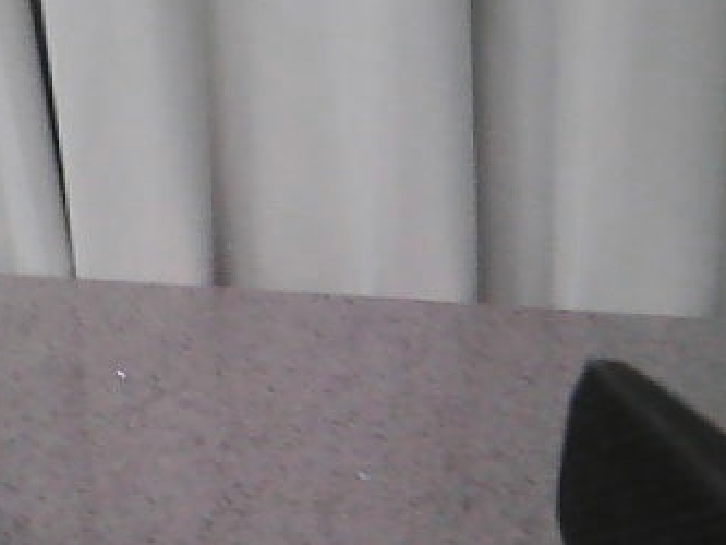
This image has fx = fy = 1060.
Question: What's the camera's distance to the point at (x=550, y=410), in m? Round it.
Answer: It's 0.57 metres away.

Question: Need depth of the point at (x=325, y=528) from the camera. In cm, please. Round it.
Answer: Looks like 49 centimetres.

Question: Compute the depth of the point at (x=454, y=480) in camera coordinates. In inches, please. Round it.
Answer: Close to 21 inches.

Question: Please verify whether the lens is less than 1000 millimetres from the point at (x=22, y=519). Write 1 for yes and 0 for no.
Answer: 1

